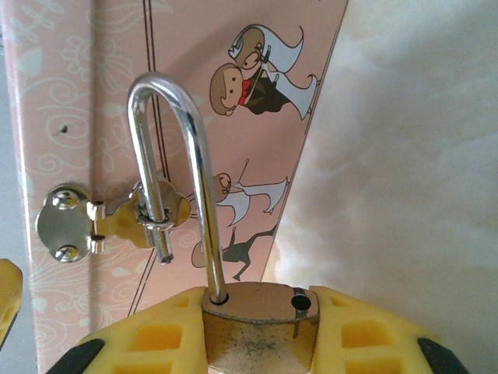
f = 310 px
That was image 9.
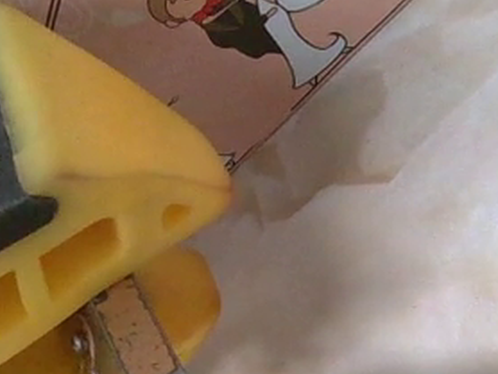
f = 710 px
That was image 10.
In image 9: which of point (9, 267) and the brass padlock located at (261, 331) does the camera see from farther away point (9, 267)
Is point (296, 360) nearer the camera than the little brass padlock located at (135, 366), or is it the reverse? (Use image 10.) the little brass padlock located at (135, 366)
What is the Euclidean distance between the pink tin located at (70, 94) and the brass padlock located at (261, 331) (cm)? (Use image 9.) 8.1 cm
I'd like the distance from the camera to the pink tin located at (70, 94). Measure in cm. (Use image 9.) 8.5 cm
